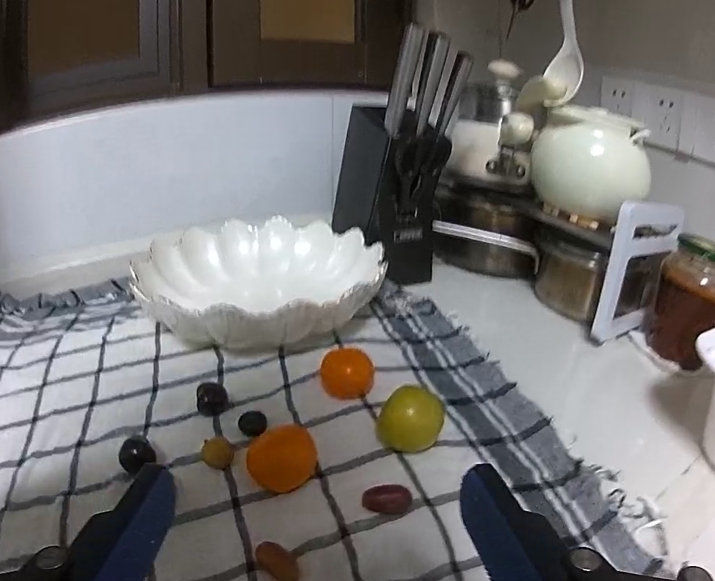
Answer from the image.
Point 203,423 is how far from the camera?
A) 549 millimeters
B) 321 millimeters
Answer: B
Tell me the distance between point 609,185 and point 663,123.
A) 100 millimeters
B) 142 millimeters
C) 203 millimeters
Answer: C
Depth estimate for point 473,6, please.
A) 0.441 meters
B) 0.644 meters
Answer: B
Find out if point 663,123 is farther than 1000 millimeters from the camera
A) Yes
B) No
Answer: B
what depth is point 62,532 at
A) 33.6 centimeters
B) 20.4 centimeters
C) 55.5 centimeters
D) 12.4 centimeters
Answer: B
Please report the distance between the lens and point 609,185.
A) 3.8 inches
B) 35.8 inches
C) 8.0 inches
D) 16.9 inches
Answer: D
